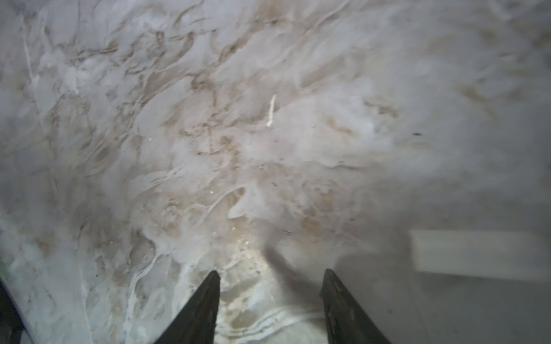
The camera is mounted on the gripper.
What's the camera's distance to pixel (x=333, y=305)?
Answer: 3.1 inches, roughly.
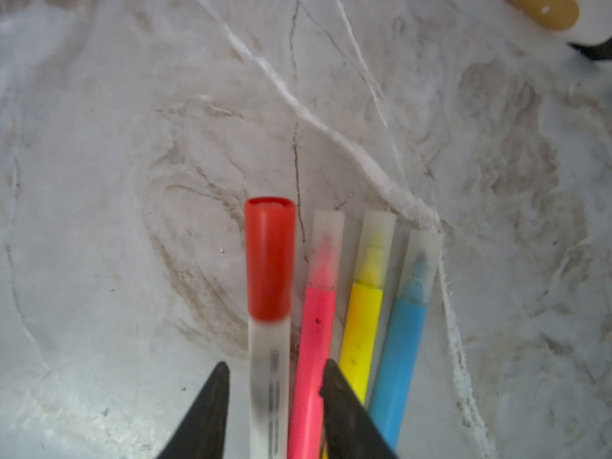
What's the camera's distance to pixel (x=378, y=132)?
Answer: 5.7 inches, roughly.
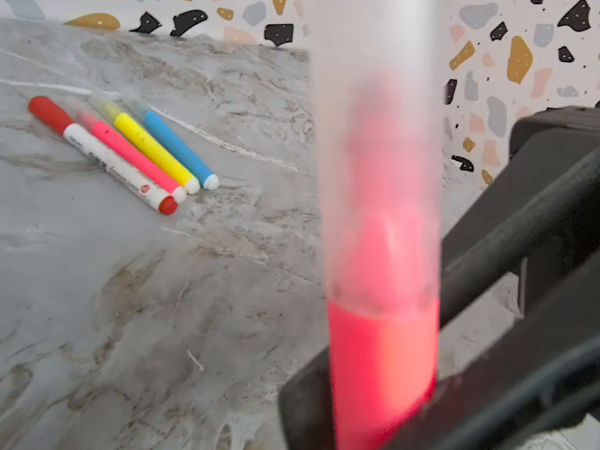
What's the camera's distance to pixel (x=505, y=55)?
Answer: 25.2 inches, roughly.
